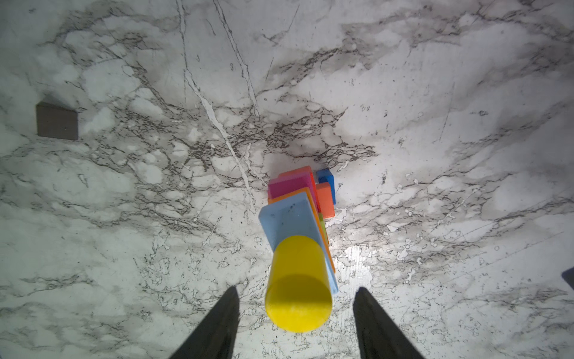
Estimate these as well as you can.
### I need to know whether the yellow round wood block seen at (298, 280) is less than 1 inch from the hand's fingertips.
yes

